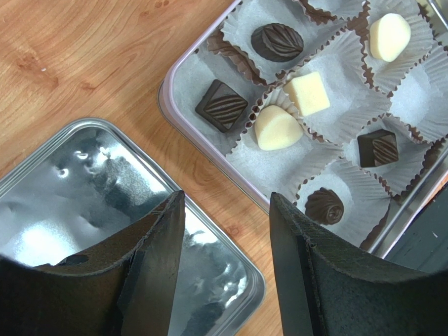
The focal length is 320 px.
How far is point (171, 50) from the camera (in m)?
0.22
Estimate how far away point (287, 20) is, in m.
0.23
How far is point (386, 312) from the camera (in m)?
0.05
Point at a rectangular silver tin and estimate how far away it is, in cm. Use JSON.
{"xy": [87, 186], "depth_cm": 20.8}
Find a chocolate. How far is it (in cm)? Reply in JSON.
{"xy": [275, 38], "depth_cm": 21.4}
